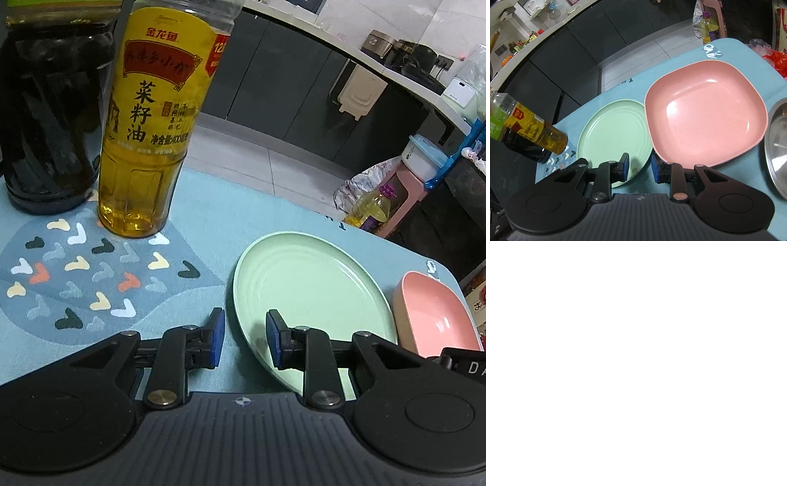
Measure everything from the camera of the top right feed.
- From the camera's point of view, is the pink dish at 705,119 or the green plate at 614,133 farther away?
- the green plate
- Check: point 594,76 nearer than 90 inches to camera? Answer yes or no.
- yes
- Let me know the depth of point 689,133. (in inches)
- The camera is 6.4 inches from point 689,133.
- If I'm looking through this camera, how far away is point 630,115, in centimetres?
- It's 21.5 centimetres away.
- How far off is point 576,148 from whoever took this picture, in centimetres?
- Point 576,148 sits about 24.7 centimetres away.
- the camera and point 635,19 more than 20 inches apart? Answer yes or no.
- yes
